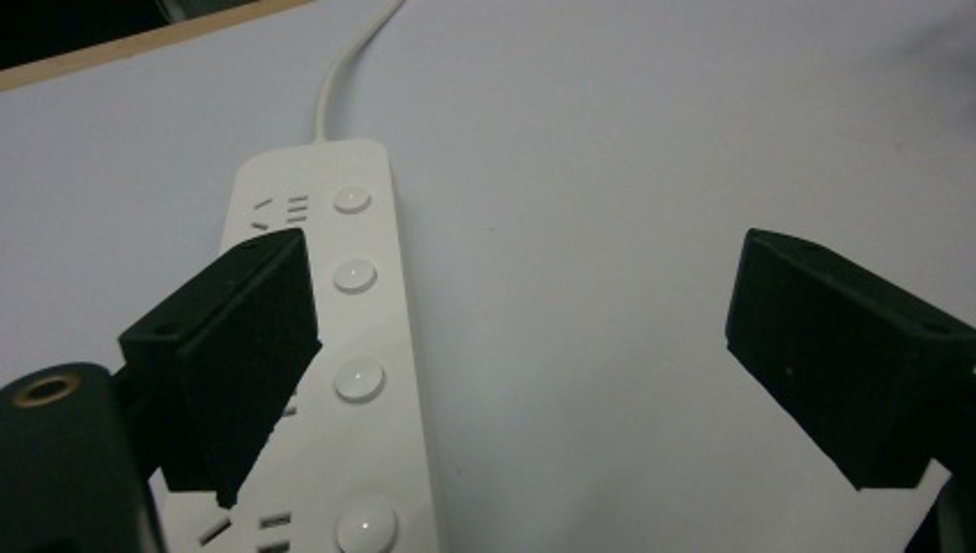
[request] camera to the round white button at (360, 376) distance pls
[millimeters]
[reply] Around 147 millimeters.
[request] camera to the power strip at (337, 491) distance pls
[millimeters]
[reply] Around 126 millimeters.
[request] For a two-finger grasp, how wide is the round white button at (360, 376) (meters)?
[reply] About 0.014 meters, judging by the image.
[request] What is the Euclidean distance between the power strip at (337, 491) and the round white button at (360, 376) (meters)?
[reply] It comes to 0.033 meters.
